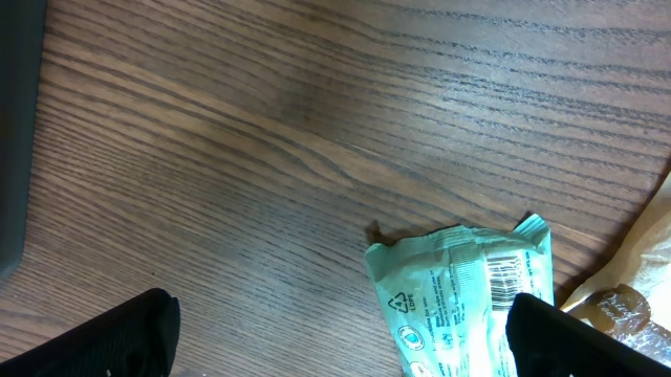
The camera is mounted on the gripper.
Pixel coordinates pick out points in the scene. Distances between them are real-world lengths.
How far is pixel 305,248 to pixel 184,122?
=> 8.6 centimetres.
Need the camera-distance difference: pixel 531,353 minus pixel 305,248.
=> -8.9 centimetres.
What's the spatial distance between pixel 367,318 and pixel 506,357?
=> 6.7 centimetres.
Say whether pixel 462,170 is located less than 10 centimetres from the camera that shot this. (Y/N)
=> N.
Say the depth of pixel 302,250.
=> 17.4 centimetres.
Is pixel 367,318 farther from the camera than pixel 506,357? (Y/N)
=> Y.
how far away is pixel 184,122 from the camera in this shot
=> 16.2 centimetres.
